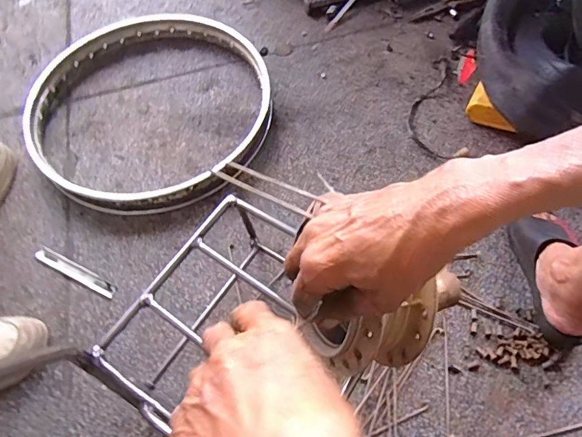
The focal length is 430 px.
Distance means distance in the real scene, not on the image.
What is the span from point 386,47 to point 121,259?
0.70m

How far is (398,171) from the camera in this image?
0.79m

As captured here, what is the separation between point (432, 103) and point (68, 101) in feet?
2.53

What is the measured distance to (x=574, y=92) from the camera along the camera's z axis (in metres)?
0.75

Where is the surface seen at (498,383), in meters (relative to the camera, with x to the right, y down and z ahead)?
(0.291, 0.231, 0.606)

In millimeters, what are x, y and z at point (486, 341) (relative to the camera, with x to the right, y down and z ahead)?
(285, 179, 630)

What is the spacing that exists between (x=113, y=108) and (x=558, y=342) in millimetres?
914

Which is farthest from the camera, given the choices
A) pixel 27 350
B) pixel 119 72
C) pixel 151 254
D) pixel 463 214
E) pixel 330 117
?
pixel 119 72

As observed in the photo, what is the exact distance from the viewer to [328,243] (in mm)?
254

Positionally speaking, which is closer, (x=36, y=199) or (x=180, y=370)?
(x=180, y=370)

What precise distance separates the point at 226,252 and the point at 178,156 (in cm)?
22.9

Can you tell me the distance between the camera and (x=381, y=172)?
793 millimetres

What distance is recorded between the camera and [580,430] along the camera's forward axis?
57.8 centimetres

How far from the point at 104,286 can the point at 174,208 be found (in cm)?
17.8

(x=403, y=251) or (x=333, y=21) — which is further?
(x=333, y=21)

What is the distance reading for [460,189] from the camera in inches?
8.99

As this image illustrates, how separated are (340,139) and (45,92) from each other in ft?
2.02

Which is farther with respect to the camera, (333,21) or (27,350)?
(333,21)

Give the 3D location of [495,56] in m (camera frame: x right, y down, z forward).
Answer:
(0.370, -0.293, 0.782)

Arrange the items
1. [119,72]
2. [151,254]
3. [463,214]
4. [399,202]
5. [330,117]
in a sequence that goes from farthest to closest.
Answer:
[119,72], [330,117], [151,254], [399,202], [463,214]

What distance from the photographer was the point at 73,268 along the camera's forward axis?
73.0 centimetres

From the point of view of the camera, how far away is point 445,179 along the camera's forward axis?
239 mm

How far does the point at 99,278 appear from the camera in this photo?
71.7cm
